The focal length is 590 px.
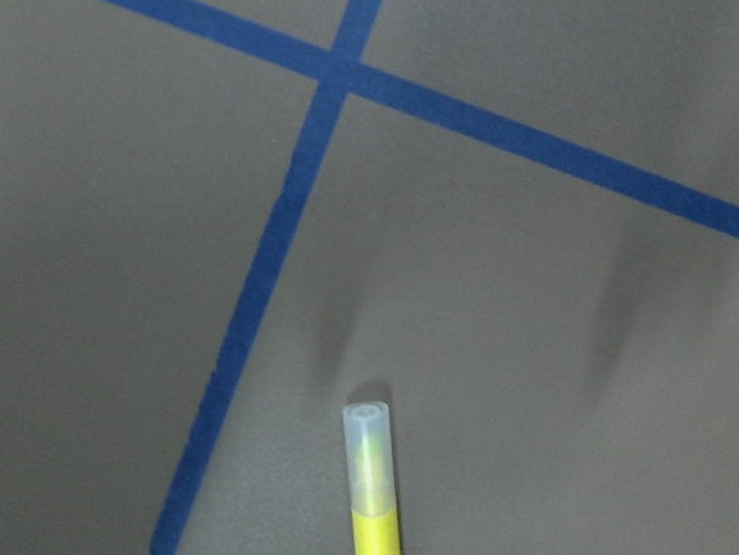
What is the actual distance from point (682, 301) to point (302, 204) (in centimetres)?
14.0

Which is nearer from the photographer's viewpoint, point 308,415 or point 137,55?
point 137,55

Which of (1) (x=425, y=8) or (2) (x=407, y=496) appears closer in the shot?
(1) (x=425, y=8)

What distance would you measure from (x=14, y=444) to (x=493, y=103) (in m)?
0.212

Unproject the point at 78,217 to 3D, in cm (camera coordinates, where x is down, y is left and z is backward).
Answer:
(-2.1, 10.1, -20.6)

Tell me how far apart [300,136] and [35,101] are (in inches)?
3.54

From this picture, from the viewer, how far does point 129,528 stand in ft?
0.737

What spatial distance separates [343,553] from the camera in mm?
227

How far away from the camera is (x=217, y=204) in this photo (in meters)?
0.205

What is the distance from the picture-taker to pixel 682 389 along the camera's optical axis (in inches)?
8.54

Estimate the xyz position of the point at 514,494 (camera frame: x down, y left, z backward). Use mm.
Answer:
(82, -55, -224)

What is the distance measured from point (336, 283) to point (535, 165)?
3.17 inches

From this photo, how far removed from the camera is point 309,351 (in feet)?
0.701

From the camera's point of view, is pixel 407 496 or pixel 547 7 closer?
pixel 547 7

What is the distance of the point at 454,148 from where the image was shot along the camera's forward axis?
7.95 inches

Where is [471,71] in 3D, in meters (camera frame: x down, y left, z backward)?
(-0.070, -0.035, -0.198)

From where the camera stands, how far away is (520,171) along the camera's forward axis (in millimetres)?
203

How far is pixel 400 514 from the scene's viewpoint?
0.225 metres

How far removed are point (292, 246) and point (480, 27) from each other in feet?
0.320

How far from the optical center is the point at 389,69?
19.8 centimetres

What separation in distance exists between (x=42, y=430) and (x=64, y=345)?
34 mm
